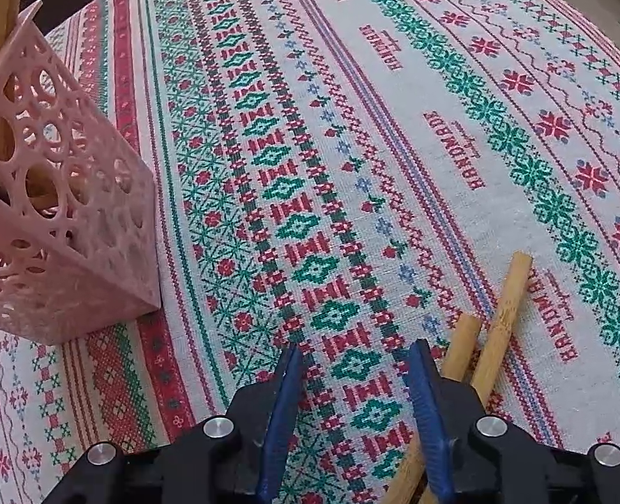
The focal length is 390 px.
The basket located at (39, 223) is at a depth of 81 millimeters.
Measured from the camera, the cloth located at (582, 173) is 129 millimeters away.
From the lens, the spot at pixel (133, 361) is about 138 millimeters away.
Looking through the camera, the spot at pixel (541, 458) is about 59 millimeters away.
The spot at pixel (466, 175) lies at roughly 139 millimeters from the camera.
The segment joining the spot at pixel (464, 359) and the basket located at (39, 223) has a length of 126 millimeters.
